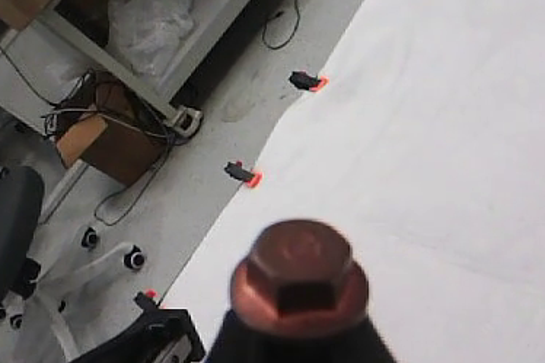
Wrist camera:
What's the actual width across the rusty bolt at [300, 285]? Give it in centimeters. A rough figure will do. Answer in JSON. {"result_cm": 2}
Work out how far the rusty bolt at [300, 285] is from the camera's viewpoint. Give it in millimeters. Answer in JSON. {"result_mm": 99}
